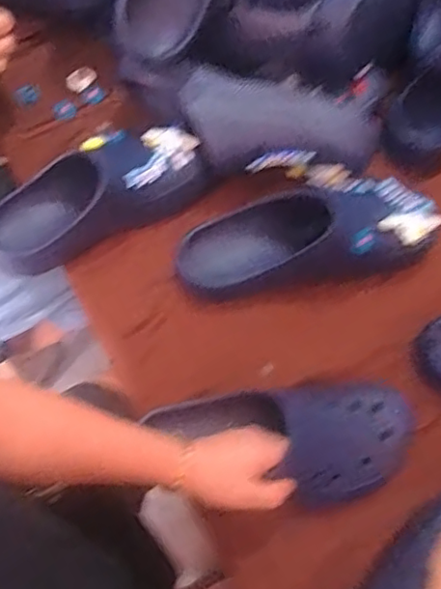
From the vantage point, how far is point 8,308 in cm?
83.0

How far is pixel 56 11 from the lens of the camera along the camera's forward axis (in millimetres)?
779

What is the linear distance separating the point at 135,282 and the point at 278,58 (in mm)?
302

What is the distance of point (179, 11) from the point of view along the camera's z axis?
2.062 ft

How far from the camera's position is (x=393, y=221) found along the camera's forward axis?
0.683 metres

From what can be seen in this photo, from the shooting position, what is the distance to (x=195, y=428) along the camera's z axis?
22.21 inches

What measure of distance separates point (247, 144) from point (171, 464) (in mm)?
357

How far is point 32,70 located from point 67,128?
0.102 m

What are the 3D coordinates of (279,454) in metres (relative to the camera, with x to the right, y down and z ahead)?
(0.051, 0.143, 0.546)

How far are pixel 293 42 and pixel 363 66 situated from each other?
4.18 inches

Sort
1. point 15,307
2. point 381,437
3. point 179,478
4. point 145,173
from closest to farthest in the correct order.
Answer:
point 179,478 → point 381,437 → point 145,173 → point 15,307

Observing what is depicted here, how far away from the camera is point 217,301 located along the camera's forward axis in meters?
0.689

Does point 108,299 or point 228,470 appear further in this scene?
point 108,299

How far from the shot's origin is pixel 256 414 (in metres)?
0.568

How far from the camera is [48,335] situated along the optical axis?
0.992m

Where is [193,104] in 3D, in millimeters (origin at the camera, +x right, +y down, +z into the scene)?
(-31, -208, 677)

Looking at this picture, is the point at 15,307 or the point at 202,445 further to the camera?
the point at 15,307

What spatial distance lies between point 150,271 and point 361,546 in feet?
1.182

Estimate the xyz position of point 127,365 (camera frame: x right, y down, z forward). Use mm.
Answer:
(-101, 77, 653)

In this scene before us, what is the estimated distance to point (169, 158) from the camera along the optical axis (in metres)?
0.683

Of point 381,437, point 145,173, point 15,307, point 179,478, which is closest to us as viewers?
point 179,478

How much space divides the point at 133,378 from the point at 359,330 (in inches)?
10.21

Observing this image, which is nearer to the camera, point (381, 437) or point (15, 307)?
point (381, 437)
